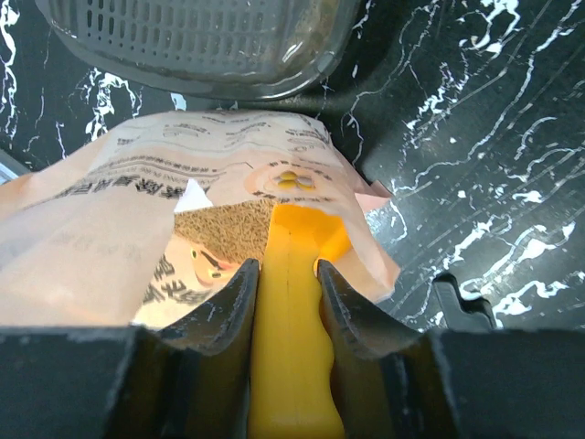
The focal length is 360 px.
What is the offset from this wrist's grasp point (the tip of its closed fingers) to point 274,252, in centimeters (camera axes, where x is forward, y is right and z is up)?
(-1.0, -0.7, 0.8)

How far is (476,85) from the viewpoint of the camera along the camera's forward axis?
0.940 ft

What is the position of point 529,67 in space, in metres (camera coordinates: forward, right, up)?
(0.272, 0.180, 0.120)

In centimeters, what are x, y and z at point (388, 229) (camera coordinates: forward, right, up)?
(34.9, 8.9, -0.6)

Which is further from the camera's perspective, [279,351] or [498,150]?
[498,150]

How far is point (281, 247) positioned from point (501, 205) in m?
0.251

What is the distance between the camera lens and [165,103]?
1.221 ft

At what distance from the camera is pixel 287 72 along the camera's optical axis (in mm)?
245

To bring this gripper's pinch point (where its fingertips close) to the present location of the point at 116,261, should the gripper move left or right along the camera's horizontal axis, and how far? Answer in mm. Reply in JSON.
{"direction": "left", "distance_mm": 69}

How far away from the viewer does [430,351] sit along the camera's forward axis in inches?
1.44

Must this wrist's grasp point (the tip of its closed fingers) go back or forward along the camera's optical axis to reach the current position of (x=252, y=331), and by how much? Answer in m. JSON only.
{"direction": "back", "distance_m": 0.044}

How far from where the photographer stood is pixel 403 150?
1.049 feet

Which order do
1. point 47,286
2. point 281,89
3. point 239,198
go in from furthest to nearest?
point 281,89
point 239,198
point 47,286

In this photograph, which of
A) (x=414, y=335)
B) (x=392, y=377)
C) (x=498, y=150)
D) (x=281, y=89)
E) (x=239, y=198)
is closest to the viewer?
(x=392, y=377)

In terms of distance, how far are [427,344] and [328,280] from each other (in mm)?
80

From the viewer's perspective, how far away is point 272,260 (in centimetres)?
13.4

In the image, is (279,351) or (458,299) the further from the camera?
(458,299)

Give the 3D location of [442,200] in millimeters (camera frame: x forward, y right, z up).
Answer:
(324, 133, 21)

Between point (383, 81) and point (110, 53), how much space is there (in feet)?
0.729

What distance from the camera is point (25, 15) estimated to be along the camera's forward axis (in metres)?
0.385

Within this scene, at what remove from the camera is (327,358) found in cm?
9.2

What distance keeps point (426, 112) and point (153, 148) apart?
223 mm

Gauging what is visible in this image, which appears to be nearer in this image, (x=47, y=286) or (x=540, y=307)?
(x=47, y=286)

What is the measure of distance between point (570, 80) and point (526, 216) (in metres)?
0.109

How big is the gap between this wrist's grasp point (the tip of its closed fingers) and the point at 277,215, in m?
0.031

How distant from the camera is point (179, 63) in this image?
0.264m

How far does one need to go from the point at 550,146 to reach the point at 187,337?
1.060 feet
